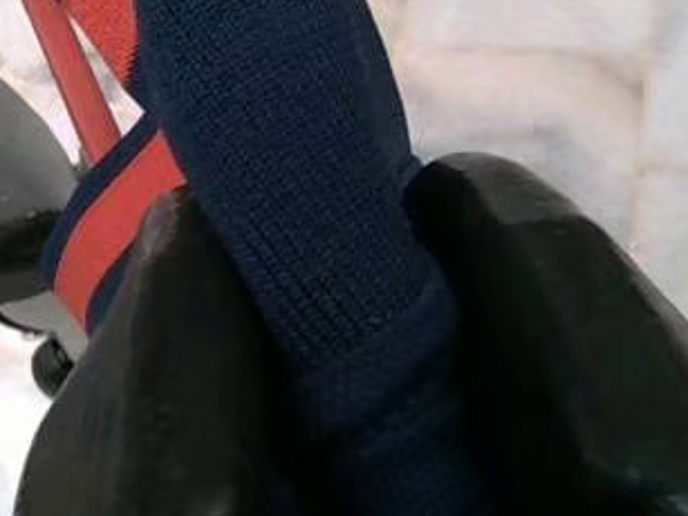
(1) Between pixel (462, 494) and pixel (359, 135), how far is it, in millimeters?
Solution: 30 millimeters
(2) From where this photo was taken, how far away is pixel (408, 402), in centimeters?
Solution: 7.4 centimeters
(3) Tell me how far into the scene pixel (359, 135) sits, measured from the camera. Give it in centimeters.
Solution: 7.6 centimeters
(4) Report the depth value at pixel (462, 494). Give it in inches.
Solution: 2.9 inches
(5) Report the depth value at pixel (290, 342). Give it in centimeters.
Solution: 7.3 centimeters
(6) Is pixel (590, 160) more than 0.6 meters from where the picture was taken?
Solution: yes
